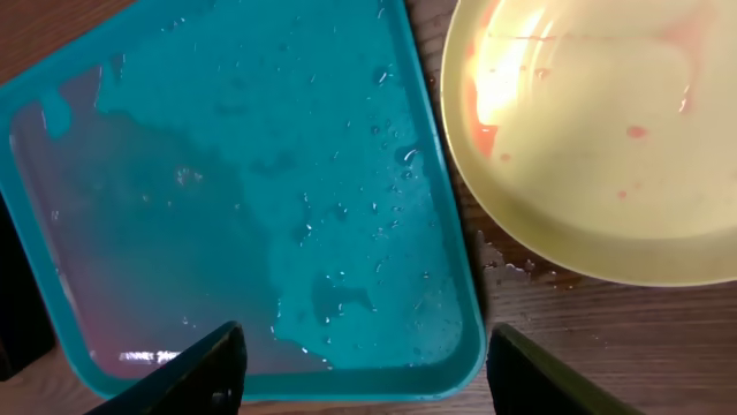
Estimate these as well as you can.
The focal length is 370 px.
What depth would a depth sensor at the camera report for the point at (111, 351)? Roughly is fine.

The point at (111, 351) sits about 37 centimetres away.

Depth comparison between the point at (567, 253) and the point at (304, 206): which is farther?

The point at (304, 206) is further.

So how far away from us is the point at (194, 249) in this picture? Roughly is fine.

The depth is 30 centimetres.

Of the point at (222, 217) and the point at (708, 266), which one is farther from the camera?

It's the point at (222, 217).

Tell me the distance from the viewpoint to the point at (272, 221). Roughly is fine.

Estimated at 27 centimetres.

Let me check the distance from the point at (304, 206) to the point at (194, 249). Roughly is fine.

11 centimetres

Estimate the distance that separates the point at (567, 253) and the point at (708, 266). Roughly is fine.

About 6 centimetres apart.

